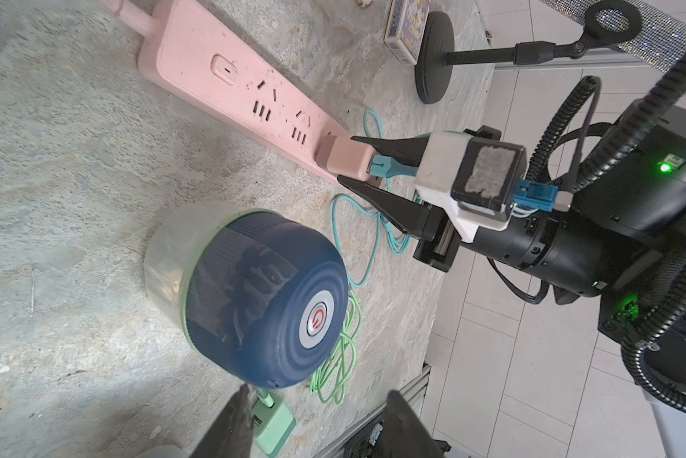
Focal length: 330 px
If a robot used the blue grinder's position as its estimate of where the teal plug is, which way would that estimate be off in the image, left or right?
left
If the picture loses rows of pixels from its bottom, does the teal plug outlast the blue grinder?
yes
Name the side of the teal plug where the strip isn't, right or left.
right
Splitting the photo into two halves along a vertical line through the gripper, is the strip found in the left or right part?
left
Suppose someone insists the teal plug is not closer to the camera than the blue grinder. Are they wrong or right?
right
